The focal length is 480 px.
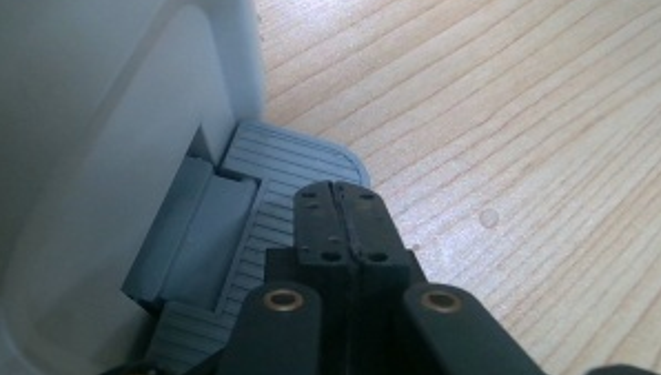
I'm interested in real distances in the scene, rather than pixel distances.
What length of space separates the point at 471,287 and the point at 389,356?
50 mm

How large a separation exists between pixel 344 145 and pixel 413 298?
0.078 m

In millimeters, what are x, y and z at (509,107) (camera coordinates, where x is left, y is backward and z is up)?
(-53, -150, 24)

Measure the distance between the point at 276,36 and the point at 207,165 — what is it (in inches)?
2.64

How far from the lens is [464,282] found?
122 millimetres

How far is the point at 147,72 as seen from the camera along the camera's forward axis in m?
0.078

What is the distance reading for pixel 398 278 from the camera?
0.251ft

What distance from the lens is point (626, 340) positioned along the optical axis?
0.116 metres

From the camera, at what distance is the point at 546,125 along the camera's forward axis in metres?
0.147

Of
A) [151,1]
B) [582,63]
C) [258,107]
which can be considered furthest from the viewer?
[582,63]

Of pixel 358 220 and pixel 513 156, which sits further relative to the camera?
pixel 513 156

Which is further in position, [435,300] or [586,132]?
[586,132]

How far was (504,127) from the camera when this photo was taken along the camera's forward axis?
0.480 ft

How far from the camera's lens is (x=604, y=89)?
153 millimetres

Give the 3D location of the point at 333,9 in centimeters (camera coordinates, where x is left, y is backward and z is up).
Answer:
(-0.1, -17.4, 6.3)

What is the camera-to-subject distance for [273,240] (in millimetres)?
113

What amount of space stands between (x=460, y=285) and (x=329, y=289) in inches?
2.24

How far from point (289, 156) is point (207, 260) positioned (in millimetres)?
36

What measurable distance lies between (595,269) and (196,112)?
0.104 metres

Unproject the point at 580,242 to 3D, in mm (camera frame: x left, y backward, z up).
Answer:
(-63, -128, -14)

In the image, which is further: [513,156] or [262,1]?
[262,1]

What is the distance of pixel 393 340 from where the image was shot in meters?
0.077

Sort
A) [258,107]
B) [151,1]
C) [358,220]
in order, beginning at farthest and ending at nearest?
1. [258,107]
2. [358,220]
3. [151,1]
